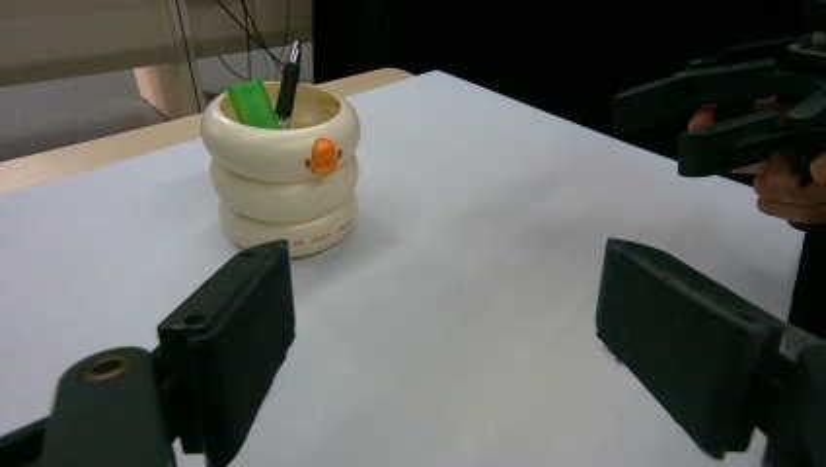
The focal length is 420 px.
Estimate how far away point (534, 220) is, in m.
0.379
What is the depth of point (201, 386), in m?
0.067
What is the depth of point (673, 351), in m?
0.072
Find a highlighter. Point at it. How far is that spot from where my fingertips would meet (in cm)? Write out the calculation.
Where the fingertips would meet: pixel (449, 262), depth: about 11.4 cm
Highlighter: pixel (248, 92), depth: about 27.8 cm
Forward = object depth - fingertip depth = 27.8 - 11.4 = 16.4 cm
Right of the fingertips: about -11.8 cm
Down from the fingertips: about -10.1 cm
Total distance = sqrt(forward^2 + right^2 + down^2) = sqrt(16.4^2 + (-11.8)^2 + (-10.1)^2) = 22.6 cm
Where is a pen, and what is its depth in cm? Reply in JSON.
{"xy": [285, 102], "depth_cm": 29.4}
